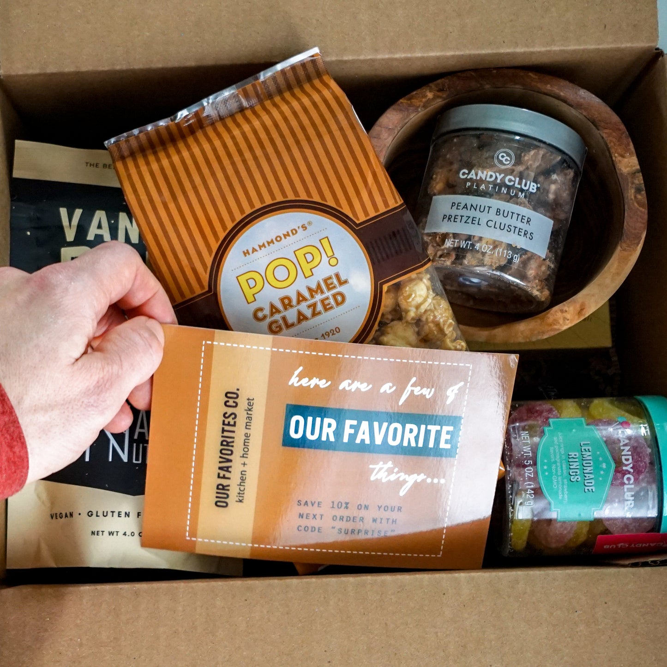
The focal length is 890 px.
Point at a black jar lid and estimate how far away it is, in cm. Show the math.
Location: (514, 125)
Endpoints: (445, 112), (585, 144)
Size in pixels = sqrt((585 - 445)**2 + (144 - 112)**2) = 144 px
Physical size ~ 7.3 cm
Distance = focal length * physical size / size in pixels = 890 * 7.3 / 144 = 45.1 cm
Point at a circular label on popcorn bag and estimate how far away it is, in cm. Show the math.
Location: (297, 278)
Endpoints: (219, 273), (371, 283)
Size in pixels = sqrt((371 - 219)**2 + (283 - 273)**2) = 152 px
Physical size ~ 7.4 cm
Distance = focal length * physical size / size in pixels = 890 * 7.4 / 152 = 43.3 cm
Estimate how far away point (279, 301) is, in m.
0.43
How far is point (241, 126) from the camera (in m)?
0.44
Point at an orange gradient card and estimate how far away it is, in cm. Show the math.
Location: (323, 449)
Endpoints: (150, 443), (500, 457)
Size in pixels = sqrt((500 - 150)**2 + (457 - 443)**2) = 350 px
Physical size ~ 16.3 cm
Distance = focal length * physical size / size in pixels = 890 * 16.3 / 350 = 41.4 cm
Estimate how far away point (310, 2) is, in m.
0.44
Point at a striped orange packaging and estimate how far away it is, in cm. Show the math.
Location: (280, 217)
Endpoints: (152, 124), (464, 345)
Size in pixels = sqrt((464 - 152)**2 + (345 - 124)**2) = 382 px
Physical size ~ 18.6 cm
Distance = focal length * physical size / size in pixels = 890 * 18.6 / 382 = 43.3 cm
